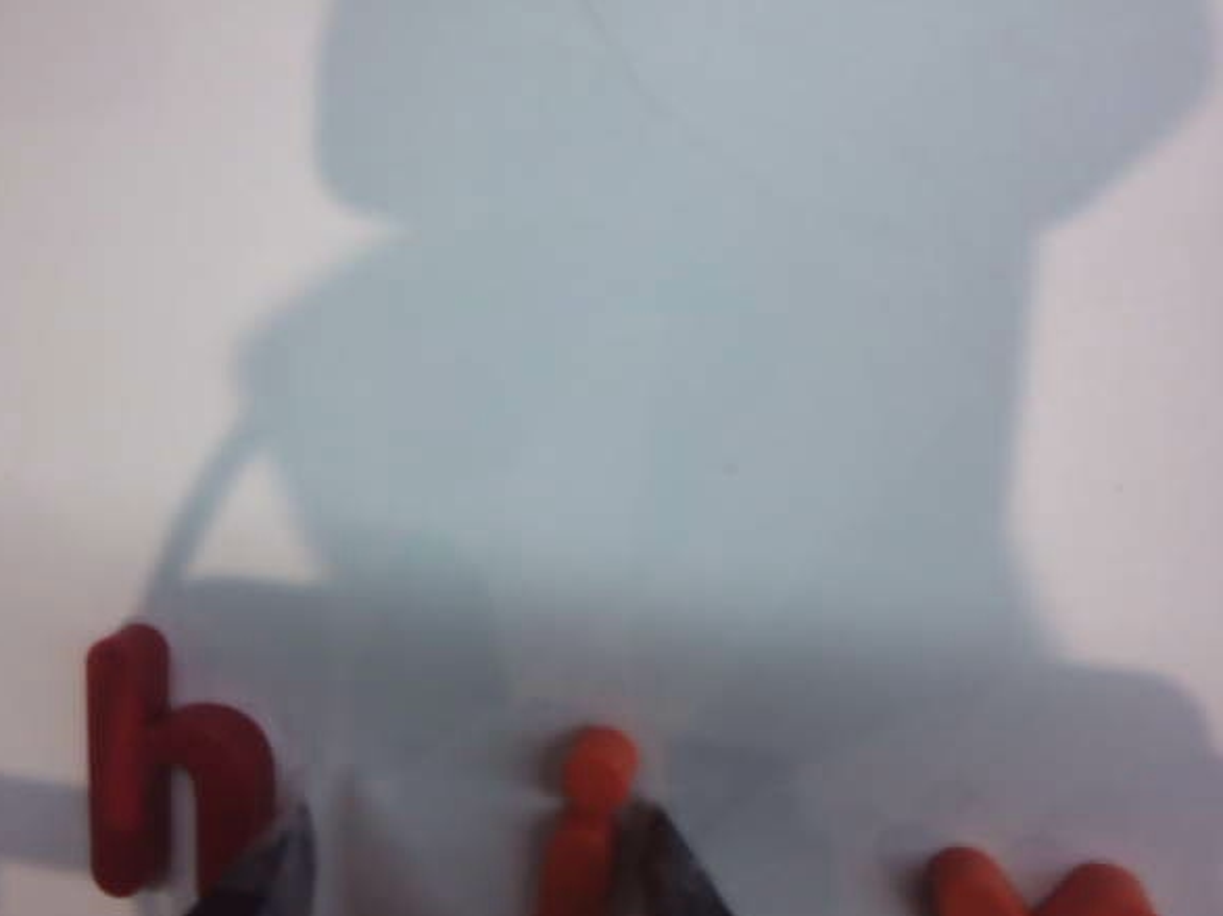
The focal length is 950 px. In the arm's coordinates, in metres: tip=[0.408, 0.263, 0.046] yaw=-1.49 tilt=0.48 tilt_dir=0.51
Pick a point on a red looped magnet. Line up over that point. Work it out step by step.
Red looped magnet: pixel (140, 739)
Spot straight below the gripper: (497, 800)
Gap right in the image ≈ -0.037 m
Gap up in the image ≈ 0.006 m
Image right, in the arm's axes = (cos(yaw), sin(yaw)) = (cos(-1.49), sin(-1.49)) = (0.081, -0.997)
Image up, in the arm's axes = (-sin(yaw), cos(yaw)) = (0.997, 0.081)
Move = gap right × image right + gap up × image up = -0.037 × (0.081, -0.997) + 0.006 × (0.997, 0.081) = (0.003, 0.037) m
Goal = tip + move = (0.408, 0.263) + (0.003, 0.037) = (0.411, 0.300) m
Distance to move = √(0.003² + 0.037²) = 0.037 m
Lined up before moving (within 0.02 m)? 0.037 ≥ 0.02, so no
